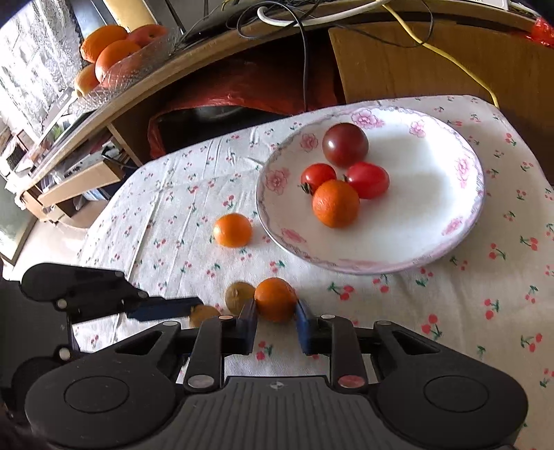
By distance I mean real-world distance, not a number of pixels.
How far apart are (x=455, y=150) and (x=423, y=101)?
4.48 inches

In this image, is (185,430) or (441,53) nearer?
(185,430)

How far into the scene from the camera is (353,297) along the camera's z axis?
167 mm

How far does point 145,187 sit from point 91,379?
14.38 inches

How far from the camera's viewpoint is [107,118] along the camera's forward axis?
0.342 m

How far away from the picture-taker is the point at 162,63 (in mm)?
292

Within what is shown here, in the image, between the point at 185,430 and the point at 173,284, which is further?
the point at 173,284

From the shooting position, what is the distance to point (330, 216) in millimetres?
174

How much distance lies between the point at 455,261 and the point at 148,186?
391mm

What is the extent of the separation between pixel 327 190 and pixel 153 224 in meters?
0.222

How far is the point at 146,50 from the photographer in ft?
0.827

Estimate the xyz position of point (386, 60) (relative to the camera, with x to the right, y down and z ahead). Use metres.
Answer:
(0.126, -0.215, 0.225)

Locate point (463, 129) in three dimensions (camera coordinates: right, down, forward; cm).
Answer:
(19.3, -12.0, 19.8)

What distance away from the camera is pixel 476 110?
0.650ft

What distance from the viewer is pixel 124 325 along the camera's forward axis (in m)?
0.219

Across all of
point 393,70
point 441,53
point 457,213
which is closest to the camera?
point 457,213

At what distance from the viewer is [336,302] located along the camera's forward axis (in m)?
0.169

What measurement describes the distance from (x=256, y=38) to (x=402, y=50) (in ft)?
0.542

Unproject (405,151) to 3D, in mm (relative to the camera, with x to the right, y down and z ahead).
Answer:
(116, -84, 203)

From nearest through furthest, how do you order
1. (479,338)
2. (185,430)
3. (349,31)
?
1. (185,430)
2. (479,338)
3. (349,31)

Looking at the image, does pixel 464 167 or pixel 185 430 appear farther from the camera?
pixel 464 167

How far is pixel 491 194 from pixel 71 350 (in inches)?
12.52

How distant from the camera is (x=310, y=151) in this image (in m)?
0.240
